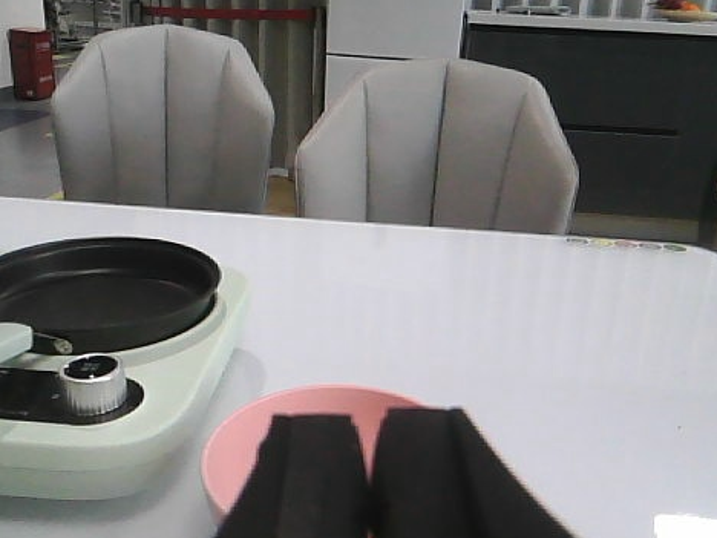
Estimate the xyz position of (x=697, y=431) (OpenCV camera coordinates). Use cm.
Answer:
(22.6, 10.8, 50.9)

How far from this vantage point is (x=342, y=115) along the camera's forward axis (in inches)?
51.15

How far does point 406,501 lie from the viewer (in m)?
0.09

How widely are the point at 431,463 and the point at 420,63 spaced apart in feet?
4.34

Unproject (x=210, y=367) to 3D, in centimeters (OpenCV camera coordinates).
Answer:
(-8.6, 5.7, 44.0)

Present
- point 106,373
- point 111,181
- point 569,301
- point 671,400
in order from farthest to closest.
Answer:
point 111,181
point 569,301
point 671,400
point 106,373

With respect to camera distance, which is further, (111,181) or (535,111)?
(111,181)

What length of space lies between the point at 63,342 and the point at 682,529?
35.9cm

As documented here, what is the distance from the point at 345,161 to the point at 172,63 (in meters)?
0.67

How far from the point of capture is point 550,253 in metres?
0.84

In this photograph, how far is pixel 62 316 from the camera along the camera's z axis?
0.49 m

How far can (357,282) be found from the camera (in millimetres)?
730

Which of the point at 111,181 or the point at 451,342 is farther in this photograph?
the point at 111,181

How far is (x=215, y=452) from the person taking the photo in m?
0.36

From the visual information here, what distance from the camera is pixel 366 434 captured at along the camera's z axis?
15.90 inches

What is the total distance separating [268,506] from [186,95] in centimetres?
175.6

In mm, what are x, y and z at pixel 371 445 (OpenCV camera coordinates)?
(7, 93, 400)

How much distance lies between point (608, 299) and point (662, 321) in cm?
5.6

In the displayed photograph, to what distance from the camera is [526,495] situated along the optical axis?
86 millimetres

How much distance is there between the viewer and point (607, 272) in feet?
2.60

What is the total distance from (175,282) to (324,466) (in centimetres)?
47.9

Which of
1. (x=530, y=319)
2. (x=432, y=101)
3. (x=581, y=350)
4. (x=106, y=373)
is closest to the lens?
(x=106, y=373)
